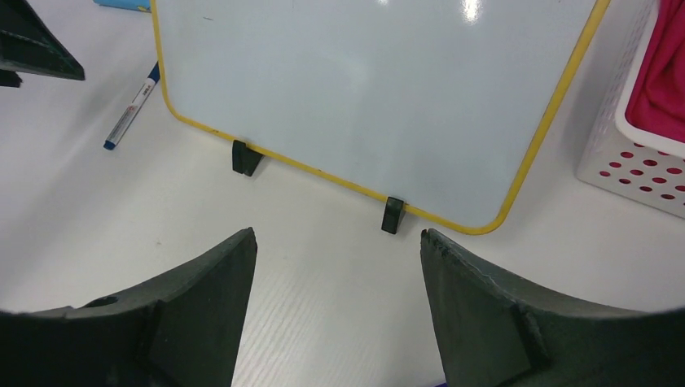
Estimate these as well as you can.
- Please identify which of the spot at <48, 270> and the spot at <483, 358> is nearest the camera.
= spot at <483, 358>
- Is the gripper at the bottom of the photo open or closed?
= It is open.
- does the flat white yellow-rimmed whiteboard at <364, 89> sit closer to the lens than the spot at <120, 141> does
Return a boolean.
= true
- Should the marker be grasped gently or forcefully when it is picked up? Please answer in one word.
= Gently
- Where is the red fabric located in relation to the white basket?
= The red fabric is in the white basket.
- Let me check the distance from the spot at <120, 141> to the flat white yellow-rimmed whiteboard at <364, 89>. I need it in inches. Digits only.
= 11.8
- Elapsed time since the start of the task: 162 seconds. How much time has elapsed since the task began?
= 162 seconds
